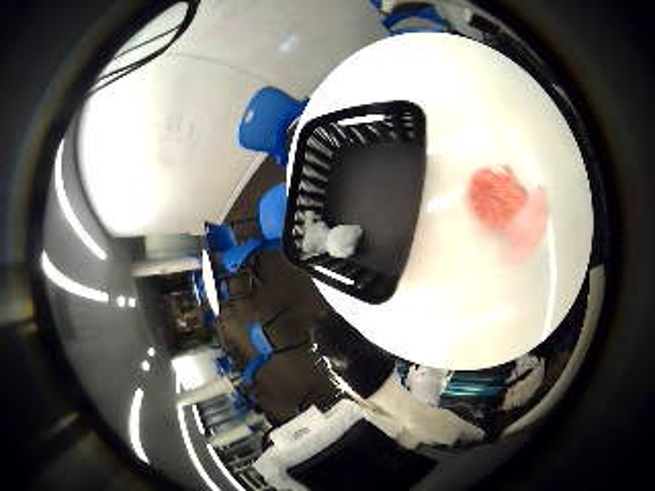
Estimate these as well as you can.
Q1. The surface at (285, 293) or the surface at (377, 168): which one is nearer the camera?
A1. surface at (377, 168)

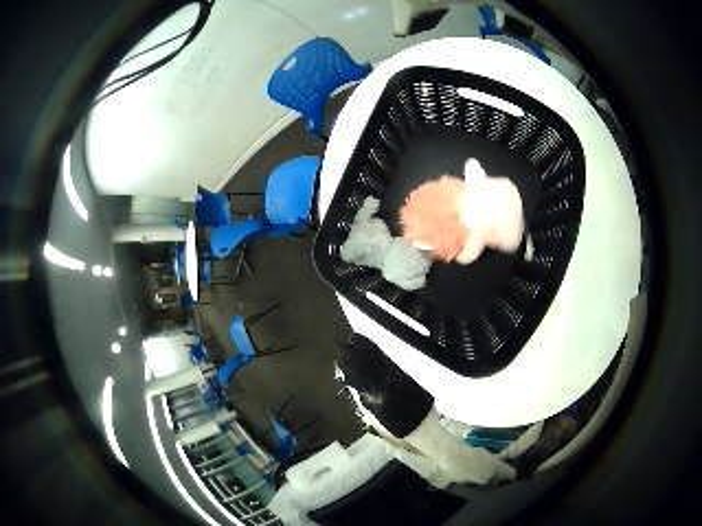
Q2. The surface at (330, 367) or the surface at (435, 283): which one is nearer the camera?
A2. surface at (435, 283)

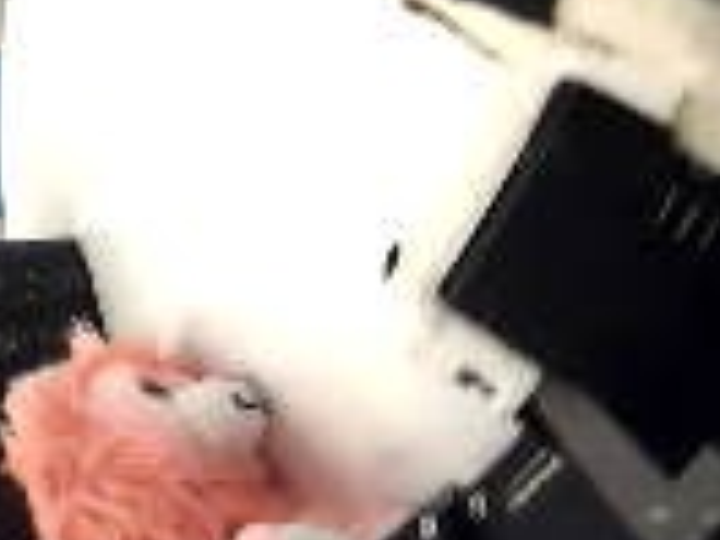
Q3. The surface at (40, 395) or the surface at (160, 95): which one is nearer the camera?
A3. surface at (40, 395)

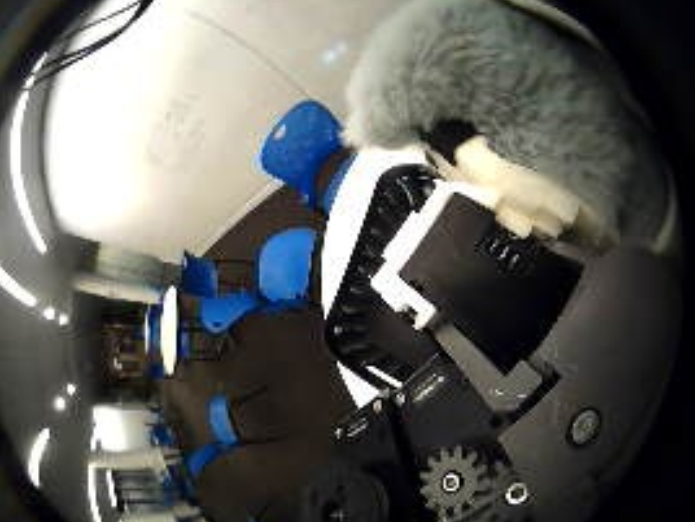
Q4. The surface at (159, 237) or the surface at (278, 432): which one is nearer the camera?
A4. surface at (278, 432)

